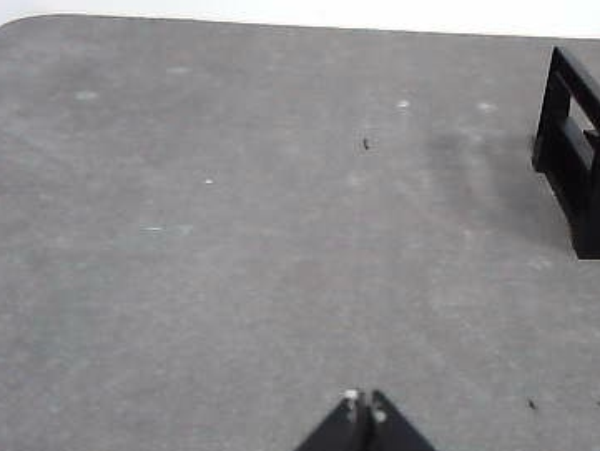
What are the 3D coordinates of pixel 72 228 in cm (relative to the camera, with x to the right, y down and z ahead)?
(-12.0, 0.2, 41.4)

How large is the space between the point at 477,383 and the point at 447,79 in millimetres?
368

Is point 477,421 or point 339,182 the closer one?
point 477,421

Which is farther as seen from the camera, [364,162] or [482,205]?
[364,162]

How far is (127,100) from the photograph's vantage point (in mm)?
570

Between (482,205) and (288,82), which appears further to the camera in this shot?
(288,82)

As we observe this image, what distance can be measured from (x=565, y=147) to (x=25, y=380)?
0.310 metres

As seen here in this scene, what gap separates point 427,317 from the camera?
1.135ft

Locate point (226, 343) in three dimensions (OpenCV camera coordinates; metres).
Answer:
(-0.032, 0.052, 0.330)

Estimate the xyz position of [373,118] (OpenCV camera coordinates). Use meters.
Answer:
(0.053, -0.077, 0.548)

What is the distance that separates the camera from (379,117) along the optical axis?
548mm

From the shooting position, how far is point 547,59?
2.194 ft

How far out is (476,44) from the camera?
0.702 metres

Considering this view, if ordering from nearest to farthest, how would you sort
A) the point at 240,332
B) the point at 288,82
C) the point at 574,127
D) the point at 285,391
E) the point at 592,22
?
the point at 285,391 → the point at 240,332 → the point at 574,127 → the point at 288,82 → the point at 592,22

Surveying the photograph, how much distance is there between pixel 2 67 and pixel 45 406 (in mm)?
408

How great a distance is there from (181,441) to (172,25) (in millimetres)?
528

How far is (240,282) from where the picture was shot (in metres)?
0.370

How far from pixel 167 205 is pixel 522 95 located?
0.311m

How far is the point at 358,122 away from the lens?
54.1 centimetres

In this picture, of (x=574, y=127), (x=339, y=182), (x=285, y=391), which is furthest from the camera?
(x=339, y=182)

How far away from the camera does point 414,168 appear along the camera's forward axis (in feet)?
1.570

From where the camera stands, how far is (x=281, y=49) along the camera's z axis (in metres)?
0.683

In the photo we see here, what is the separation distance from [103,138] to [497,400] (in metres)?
0.323
